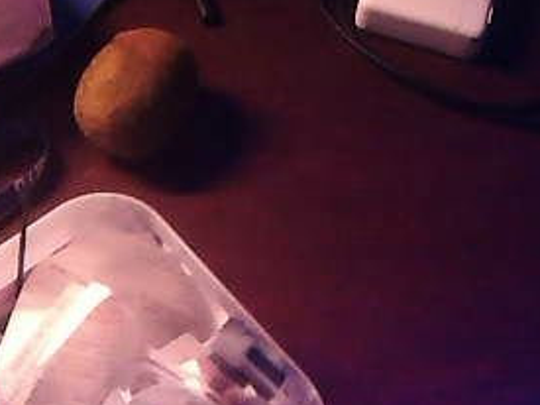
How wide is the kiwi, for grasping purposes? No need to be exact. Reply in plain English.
61 millimetres

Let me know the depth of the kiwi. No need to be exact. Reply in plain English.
Roughly 449 millimetres from the viewpoint.

